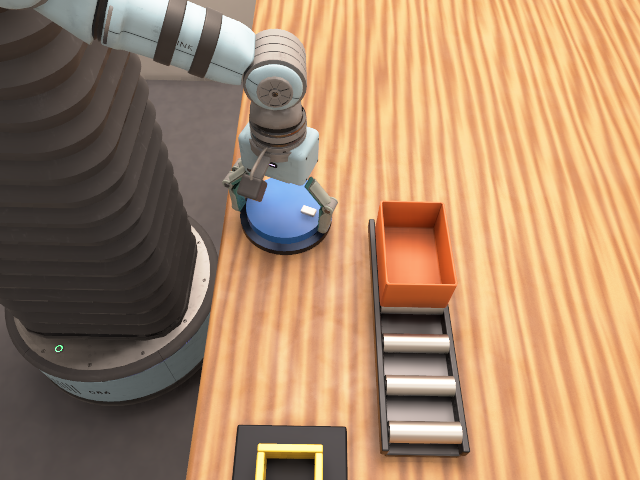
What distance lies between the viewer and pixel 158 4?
439mm

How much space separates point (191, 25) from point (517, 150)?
0.566 meters

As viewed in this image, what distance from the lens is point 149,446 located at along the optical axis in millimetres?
1245

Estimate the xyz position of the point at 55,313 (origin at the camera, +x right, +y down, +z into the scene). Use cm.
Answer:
(-55.0, 15.3, 106.1)

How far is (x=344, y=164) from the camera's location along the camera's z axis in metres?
0.789

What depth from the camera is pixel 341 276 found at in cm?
67.4

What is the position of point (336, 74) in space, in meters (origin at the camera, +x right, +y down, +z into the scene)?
(0.030, -0.296, 0.913)

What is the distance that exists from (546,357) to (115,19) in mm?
584

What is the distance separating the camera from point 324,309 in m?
0.646

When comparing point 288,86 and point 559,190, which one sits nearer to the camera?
point 288,86

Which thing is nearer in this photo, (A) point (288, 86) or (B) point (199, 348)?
(A) point (288, 86)

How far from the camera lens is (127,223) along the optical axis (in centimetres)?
84.0

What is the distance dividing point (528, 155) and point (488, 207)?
5.35 inches

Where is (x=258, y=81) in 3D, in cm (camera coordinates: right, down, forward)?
(-5.8, -15.0, 48.4)

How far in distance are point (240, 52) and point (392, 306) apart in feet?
1.075

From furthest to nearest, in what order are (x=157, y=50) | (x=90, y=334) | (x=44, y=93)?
1. (x=90, y=334)
2. (x=44, y=93)
3. (x=157, y=50)

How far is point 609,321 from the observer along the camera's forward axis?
0.647m

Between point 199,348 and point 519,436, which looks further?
point 199,348

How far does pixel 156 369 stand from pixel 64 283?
311mm

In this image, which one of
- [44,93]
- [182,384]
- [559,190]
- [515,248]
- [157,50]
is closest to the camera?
[157,50]

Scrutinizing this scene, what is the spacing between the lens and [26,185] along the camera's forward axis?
2.377ft

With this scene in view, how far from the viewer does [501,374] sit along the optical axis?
60.3 centimetres

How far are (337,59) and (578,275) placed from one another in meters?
0.554
